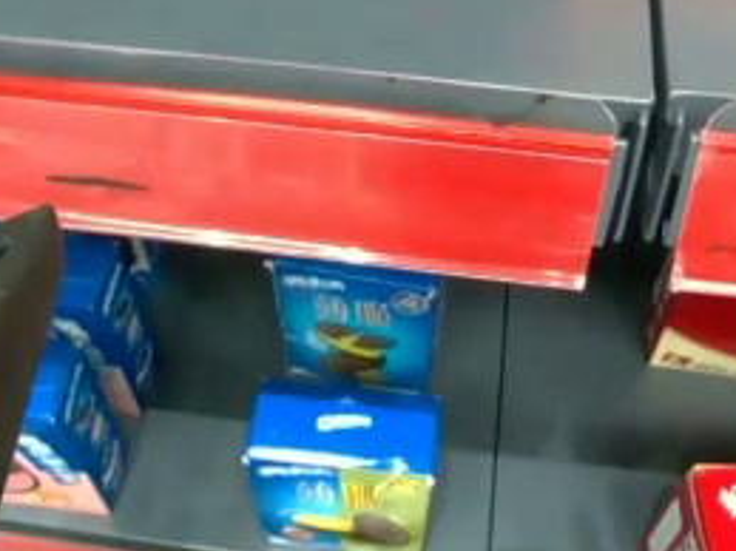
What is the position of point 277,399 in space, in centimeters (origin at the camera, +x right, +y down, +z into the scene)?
(-4.7, 6.2, 47.2)

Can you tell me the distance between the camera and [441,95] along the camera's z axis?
0.727 feet

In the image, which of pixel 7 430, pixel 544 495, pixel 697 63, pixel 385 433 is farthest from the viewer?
pixel 544 495

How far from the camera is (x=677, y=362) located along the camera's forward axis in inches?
24.32

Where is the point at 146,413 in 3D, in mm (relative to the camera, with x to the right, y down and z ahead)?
(-142, 88, 596)

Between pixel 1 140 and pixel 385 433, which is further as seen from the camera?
pixel 385 433

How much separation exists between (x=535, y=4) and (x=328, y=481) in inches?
11.94

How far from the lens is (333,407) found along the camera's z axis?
47.0 cm

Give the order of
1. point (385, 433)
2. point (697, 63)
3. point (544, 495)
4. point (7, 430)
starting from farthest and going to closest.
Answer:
point (544, 495)
point (385, 433)
point (697, 63)
point (7, 430)

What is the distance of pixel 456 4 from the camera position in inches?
9.33

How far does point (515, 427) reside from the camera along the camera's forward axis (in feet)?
1.962

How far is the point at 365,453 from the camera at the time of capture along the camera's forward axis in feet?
1.516

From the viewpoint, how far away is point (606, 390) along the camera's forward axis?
24.05 inches

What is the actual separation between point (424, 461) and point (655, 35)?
276mm

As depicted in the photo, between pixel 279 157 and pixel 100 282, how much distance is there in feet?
1.047

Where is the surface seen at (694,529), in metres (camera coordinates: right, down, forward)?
(0.160, 0.126, 0.466)

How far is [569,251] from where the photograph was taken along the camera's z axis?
22.9 cm

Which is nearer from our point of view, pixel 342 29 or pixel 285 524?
pixel 342 29

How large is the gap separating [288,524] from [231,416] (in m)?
0.093

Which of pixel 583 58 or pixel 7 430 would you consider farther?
pixel 583 58

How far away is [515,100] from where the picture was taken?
8.65 inches

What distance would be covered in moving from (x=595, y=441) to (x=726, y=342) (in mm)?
104

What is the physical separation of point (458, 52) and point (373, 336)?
13.12 inches
